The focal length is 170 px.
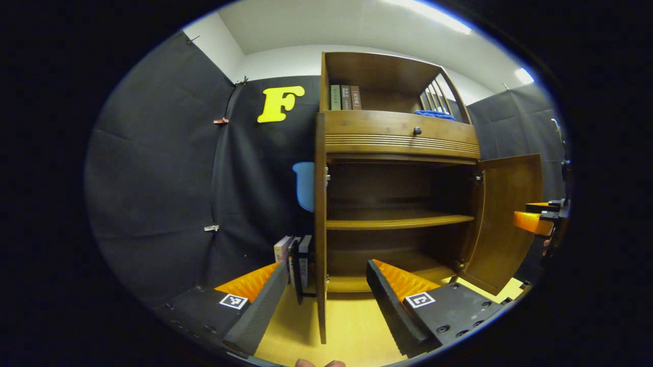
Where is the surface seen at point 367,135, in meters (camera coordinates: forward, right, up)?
(0.430, 0.118, 0.164)

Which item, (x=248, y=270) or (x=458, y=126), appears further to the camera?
(x=248, y=270)

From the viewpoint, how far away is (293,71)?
35.96 inches

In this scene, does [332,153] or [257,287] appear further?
[332,153]

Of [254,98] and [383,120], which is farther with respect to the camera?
[254,98]

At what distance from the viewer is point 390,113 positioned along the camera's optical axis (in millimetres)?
426

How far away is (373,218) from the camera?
1.688 feet

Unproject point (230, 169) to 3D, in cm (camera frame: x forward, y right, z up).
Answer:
(85.6, -56.9, 11.1)

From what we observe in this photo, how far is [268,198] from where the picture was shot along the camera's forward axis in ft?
2.90

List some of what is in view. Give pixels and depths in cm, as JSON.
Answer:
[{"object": "cabinet", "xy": [398, 137], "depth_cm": 42.1}]

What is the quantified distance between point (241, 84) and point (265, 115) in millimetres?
444

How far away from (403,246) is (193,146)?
4.139 ft

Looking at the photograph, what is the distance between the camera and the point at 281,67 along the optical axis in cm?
91.8

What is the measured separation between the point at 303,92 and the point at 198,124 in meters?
0.67

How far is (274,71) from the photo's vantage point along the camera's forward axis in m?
0.91

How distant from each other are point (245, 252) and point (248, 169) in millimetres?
592

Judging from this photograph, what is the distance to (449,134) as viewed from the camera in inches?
15.53

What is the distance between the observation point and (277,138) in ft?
2.87
